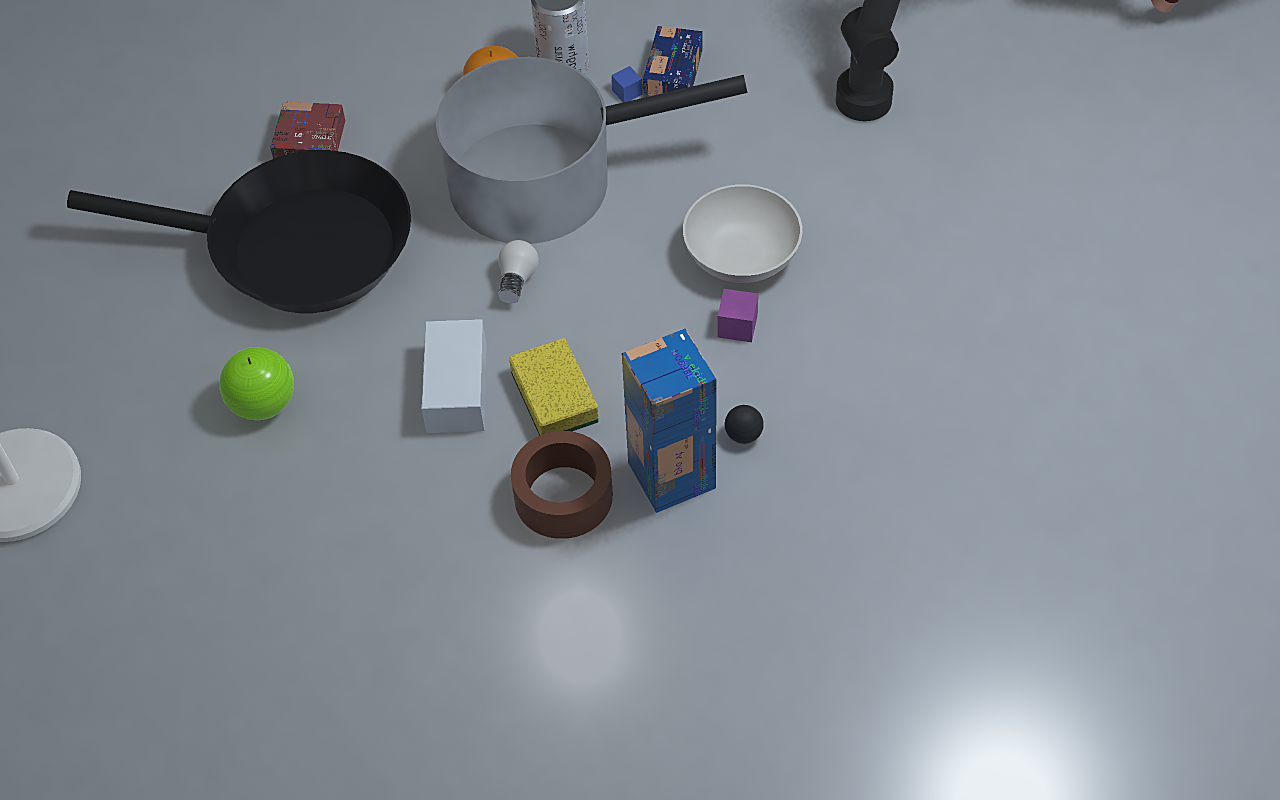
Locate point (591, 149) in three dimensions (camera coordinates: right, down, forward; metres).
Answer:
(-0.056, -0.289, 2.228)

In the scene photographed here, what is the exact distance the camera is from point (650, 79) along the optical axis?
2401mm

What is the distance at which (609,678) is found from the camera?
1961mm

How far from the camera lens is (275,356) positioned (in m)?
2.13

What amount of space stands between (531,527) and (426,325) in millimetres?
275

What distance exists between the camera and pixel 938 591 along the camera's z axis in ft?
6.59

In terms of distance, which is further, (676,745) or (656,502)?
(656,502)

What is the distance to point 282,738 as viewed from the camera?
1.93m

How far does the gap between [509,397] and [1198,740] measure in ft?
2.69

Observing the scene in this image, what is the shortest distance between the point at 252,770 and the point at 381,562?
261 millimetres

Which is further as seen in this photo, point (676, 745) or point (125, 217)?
point (125, 217)

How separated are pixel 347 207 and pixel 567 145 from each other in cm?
28.1

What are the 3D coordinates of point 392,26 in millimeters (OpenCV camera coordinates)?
(-323, -488, 2519)

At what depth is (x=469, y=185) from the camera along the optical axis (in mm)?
2239

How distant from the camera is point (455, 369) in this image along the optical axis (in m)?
2.13

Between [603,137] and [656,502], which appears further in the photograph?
[603,137]

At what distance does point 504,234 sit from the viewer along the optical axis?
7.504ft
